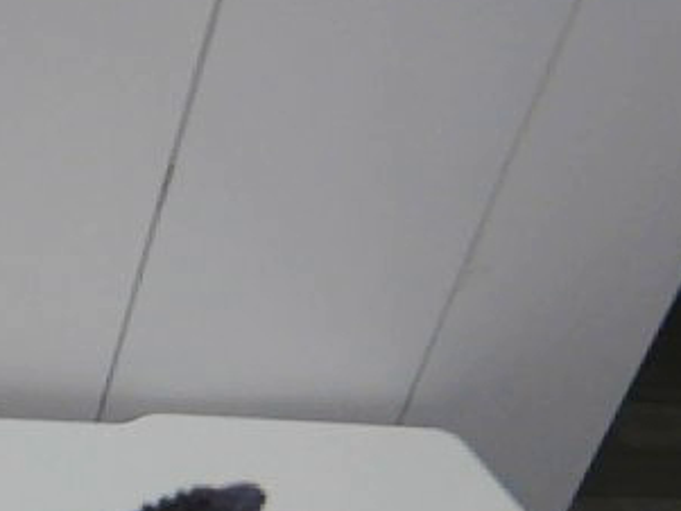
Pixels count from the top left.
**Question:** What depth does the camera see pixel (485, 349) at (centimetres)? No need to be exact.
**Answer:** I'd estimate 145 centimetres.

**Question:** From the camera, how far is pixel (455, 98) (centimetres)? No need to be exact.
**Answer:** Its depth is about 126 centimetres.

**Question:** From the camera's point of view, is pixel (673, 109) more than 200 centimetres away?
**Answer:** No

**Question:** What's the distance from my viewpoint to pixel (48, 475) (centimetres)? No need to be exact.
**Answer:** It's 103 centimetres away.

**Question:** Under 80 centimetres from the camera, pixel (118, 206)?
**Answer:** No

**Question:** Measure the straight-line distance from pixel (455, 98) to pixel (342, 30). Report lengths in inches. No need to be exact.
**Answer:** Best guess: 7 inches.

